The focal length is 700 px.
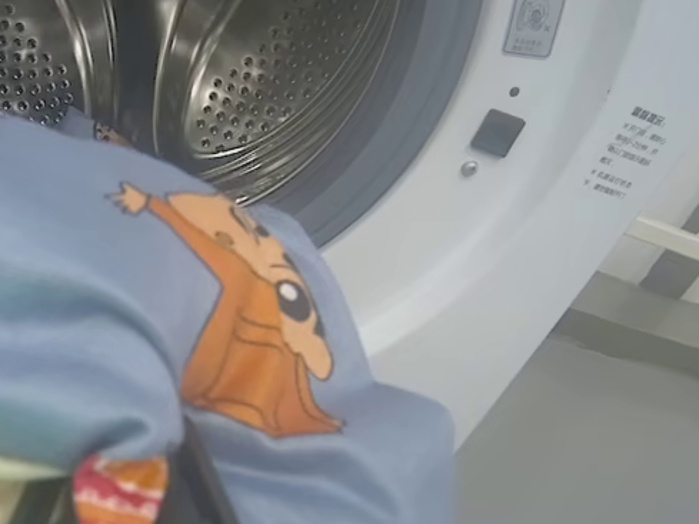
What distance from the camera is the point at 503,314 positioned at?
1.527 ft

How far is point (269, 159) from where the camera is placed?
17.41 inches

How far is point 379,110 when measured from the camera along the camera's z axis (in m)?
0.40

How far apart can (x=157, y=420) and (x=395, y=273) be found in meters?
0.38

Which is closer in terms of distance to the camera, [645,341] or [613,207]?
[613,207]

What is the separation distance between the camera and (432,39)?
0.38m

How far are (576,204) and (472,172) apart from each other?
5.8 cm

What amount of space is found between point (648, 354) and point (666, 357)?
4.1 cm

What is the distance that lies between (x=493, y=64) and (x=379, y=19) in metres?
0.06

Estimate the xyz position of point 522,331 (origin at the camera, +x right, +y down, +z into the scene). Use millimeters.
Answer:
(101, 44, 476)

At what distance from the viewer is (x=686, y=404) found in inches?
55.82

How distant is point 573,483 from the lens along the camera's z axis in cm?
103.1

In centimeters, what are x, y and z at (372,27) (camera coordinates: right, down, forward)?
(1.0, -12.6, 40.5)

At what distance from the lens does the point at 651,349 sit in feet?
4.94

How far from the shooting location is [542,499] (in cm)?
96.7

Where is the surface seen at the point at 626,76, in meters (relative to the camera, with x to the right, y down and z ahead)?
(0.131, -0.091, 0.402)

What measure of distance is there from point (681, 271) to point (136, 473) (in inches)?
71.82

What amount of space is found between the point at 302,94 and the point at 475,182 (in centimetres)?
11.2

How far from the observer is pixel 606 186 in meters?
0.43
